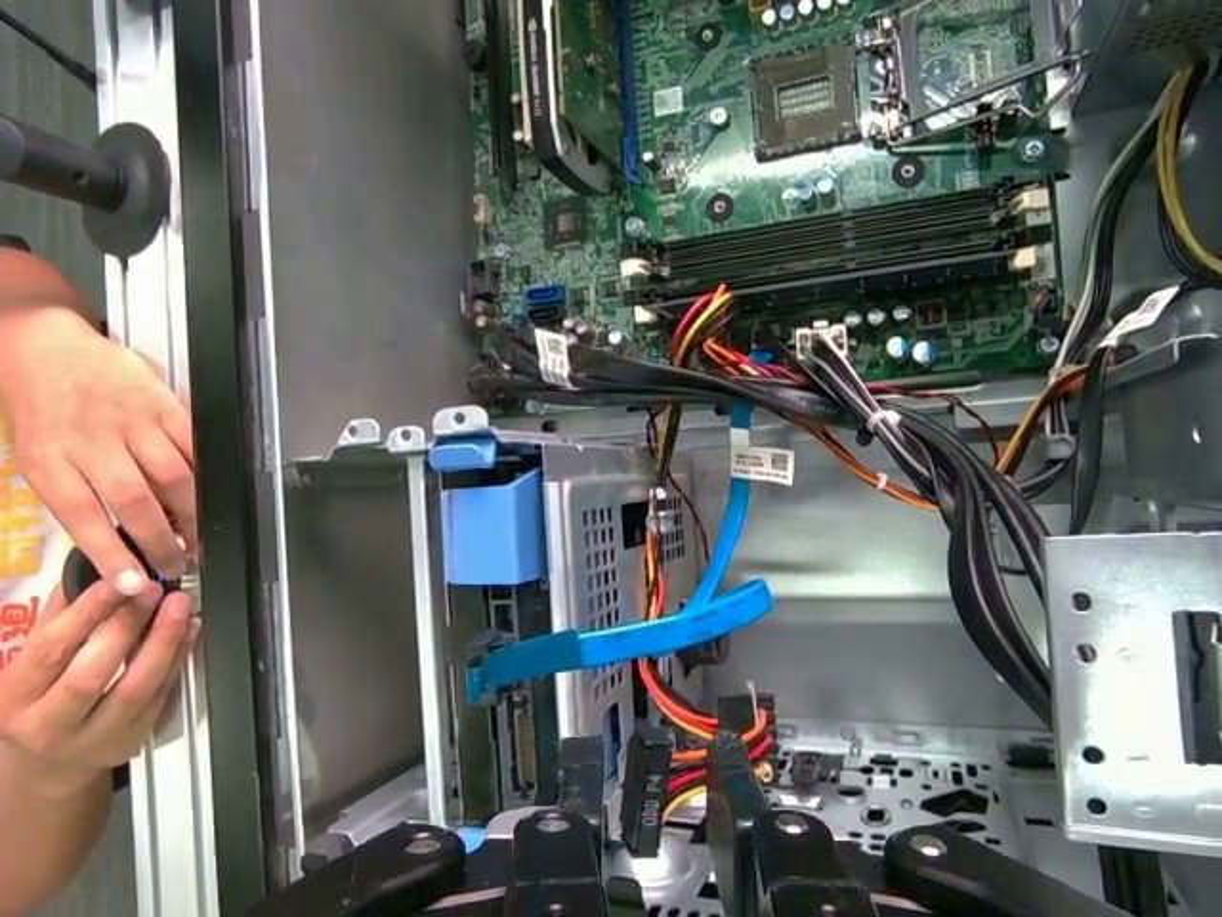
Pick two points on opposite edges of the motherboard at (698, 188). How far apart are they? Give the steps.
Actual size ≈ 24.6 cm
Endpoints: (475, 187), (1053, 191)
Size in the image = √((1053 − 475)² + (191 − 187)²) = 578 px
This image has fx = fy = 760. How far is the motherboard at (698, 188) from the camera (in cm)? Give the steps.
Depth = focal length × actual size ÷ size in the image = 760 × 24.6 ÷ 578 = 32.3 cm
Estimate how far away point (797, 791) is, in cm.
27.8
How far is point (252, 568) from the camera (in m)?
0.215
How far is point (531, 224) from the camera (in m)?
0.354
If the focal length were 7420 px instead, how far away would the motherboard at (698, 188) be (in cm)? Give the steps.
Depth = focal length × actual size ÷ size in the image = 7420 × 24.6 ÷ 578 = 315.8 cm
